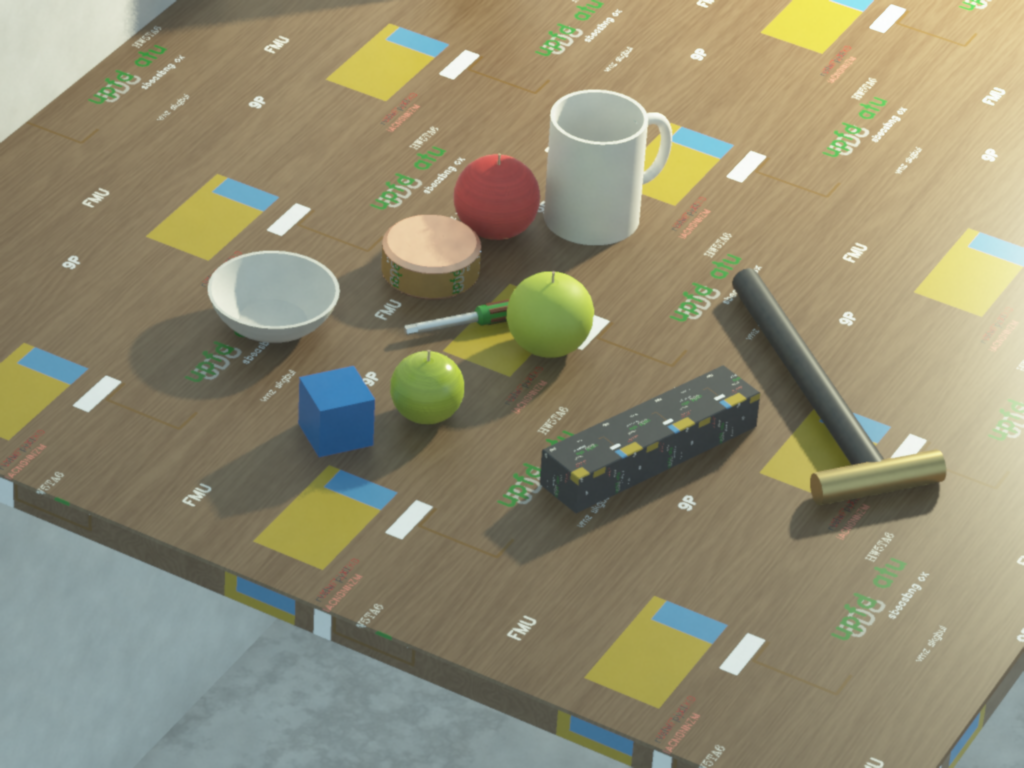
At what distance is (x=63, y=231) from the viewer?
3.59m

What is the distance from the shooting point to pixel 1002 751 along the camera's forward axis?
14.743 feet

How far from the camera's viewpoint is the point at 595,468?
330.3 cm

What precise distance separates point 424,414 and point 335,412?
0.262 ft

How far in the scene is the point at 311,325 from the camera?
11.304 ft

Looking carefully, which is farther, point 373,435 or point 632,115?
point 632,115

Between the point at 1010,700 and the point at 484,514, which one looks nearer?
the point at 484,514

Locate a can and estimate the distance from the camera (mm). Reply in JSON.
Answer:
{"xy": [431, 257], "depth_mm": 3525}

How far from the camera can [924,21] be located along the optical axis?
154.89 inches

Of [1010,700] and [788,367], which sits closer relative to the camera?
[788,367]

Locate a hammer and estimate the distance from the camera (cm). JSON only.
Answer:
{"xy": [834, 411], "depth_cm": 340.1}

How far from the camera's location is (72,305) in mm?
3502

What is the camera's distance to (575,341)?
345.0cm

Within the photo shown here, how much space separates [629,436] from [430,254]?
0.29 metres

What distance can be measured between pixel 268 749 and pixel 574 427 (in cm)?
113.4

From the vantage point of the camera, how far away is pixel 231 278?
350.5 centimetres

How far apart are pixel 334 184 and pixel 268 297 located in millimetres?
188

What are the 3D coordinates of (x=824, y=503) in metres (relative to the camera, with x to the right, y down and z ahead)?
(0.253, 0.097, 3.332)

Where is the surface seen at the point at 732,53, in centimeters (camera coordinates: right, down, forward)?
(20.8, -31.1, 387.1)
